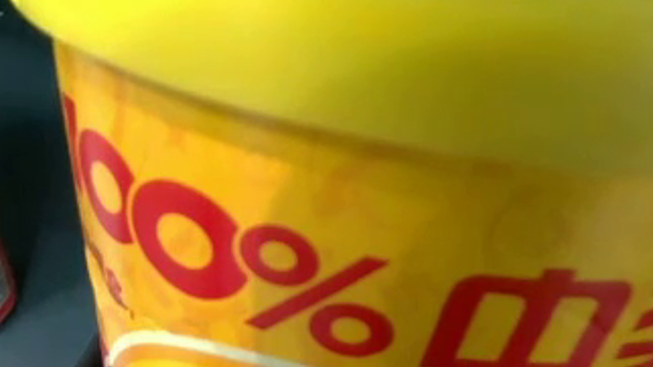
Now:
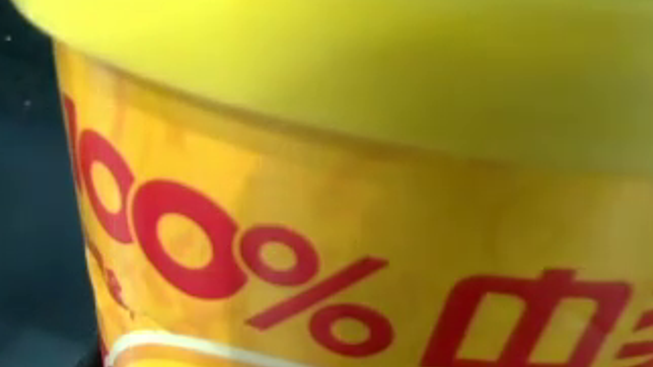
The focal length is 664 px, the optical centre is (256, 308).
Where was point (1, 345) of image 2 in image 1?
[59, 259]
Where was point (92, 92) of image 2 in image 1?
on the gripper
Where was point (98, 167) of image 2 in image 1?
on the gripper
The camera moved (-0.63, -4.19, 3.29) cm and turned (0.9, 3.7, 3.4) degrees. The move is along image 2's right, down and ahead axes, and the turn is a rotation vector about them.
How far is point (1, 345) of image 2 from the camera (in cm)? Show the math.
Same point in image 1: (59, 259)
Lens distortion: small
Without the rotation = (59, 259) rotated by (-0.9, -3.7, -3.4) degrees = (9, 282)
Disparity in y = 282 - 345 = -63 px
Pixels from centre = 282 - 308 = -26 px
Depth = (focal length × move down - pixels from centre × move ahead) / disparity = (664 × (-4.19) - (-26) × 3.29) / (-63) = (-2782.16 - (-85.54)) / (-63) = -2696.62 / (-63) = 42.8 cm
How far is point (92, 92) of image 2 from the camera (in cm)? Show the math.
Same point in image 1: it moves with the camera, so can't triangulate
Depth ≈ 5.0 cm
